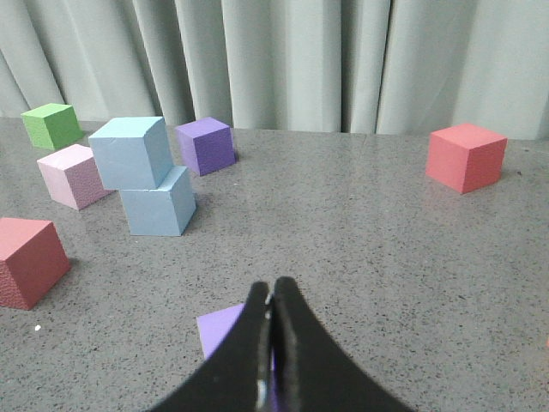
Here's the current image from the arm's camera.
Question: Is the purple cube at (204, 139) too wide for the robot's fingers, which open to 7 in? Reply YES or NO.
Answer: NO

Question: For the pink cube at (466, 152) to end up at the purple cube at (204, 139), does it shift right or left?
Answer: left

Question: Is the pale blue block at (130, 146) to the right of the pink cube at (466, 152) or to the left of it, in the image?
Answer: left

